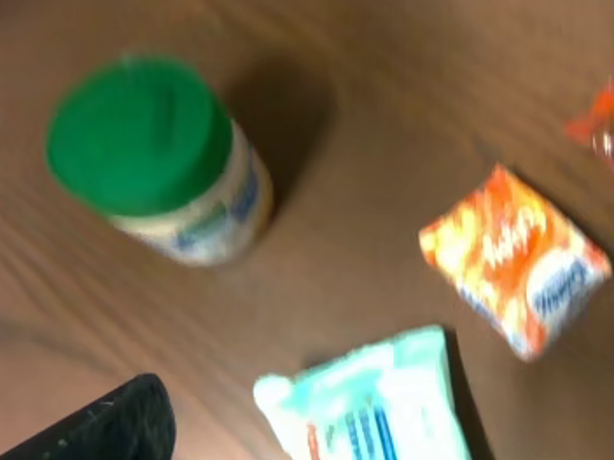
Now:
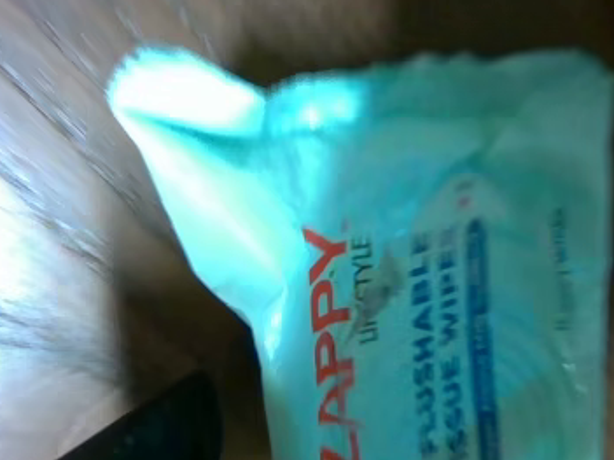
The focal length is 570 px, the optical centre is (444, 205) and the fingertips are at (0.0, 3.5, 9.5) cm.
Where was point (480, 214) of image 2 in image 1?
[380, 402]
